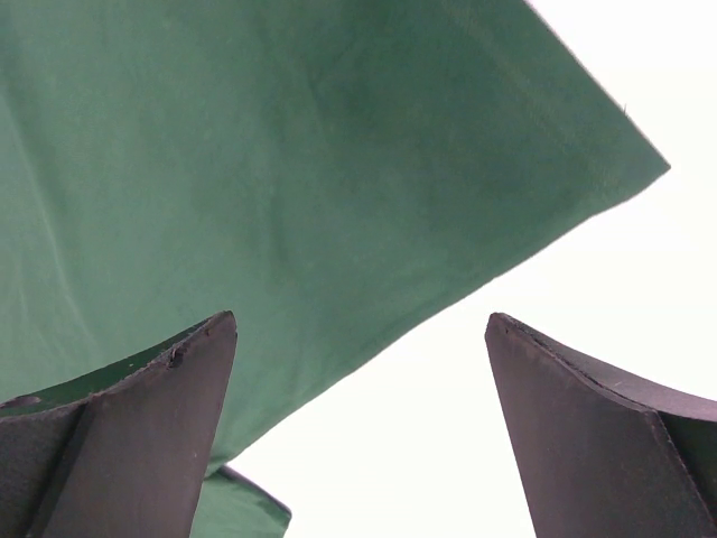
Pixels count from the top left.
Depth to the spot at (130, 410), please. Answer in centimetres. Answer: Its depth is about 8.4 centimetres.
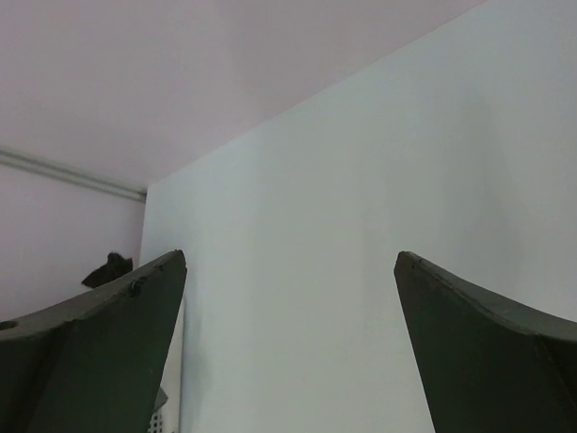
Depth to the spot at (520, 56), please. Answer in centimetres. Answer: Its depth is about 40.4 centimetres.
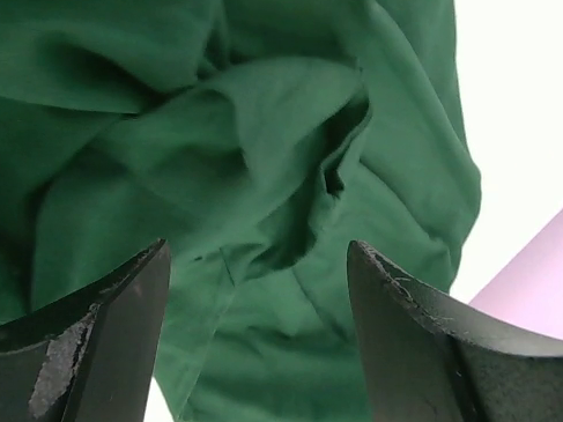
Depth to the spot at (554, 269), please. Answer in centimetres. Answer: Its depth is about 67.1 centimetres.
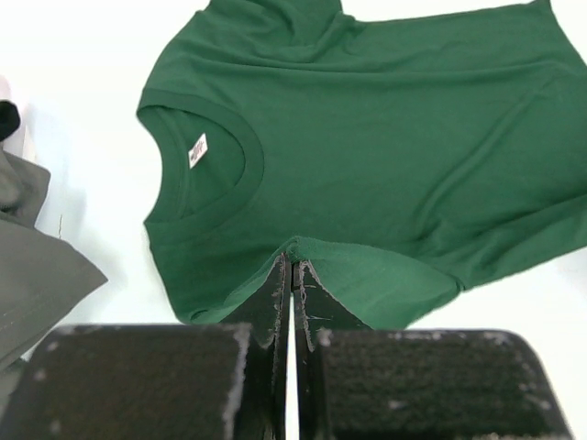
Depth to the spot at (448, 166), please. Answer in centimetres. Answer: Its depth is about 45.1 centimetres.
